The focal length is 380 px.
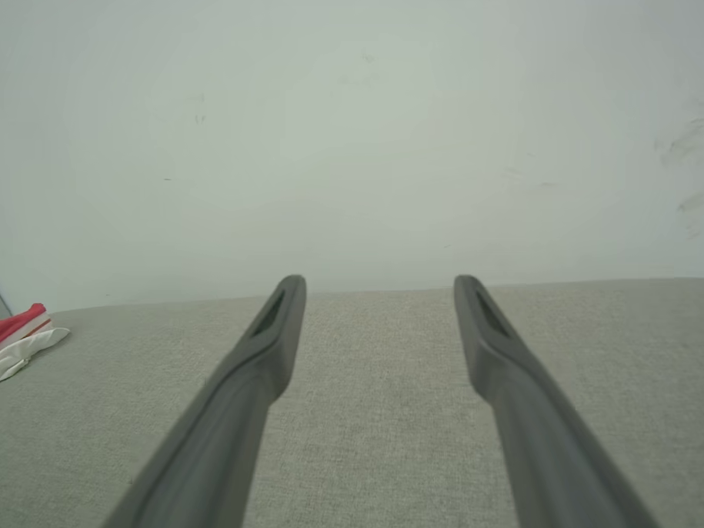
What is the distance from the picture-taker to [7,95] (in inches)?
28.27

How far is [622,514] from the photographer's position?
0.05 metres

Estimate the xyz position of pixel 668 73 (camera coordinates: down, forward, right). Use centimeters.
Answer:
(-25.9, 46.7, 42.8)

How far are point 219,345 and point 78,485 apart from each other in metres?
0.17

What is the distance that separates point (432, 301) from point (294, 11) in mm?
463

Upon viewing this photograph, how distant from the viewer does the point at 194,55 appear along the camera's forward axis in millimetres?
607

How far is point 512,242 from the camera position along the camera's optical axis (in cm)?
60.9

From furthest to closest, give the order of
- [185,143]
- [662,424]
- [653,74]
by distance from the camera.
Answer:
1. [185,143]
2. [653,74]
3. [662,424]

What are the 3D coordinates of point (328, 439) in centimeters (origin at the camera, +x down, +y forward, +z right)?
(12.8, 27.5, -1.7)

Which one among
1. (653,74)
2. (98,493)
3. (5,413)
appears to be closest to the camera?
(98,493)

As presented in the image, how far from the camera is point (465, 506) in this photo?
213 millimetres

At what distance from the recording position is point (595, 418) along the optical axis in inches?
9.70

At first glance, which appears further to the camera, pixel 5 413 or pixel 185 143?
pixel 185 143

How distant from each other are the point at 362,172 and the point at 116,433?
470mm

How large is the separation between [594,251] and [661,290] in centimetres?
21.5

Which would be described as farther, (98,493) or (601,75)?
(601,75)

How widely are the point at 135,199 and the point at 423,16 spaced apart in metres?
0.61

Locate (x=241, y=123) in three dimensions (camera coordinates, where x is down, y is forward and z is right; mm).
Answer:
(-233, 633, -182)

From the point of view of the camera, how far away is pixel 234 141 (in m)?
0.65

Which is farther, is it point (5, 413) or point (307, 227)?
point (307, 227)

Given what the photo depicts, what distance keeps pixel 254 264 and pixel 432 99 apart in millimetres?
438

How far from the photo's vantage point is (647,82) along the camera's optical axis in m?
0.48

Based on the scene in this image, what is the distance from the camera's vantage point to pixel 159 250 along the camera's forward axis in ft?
2.58
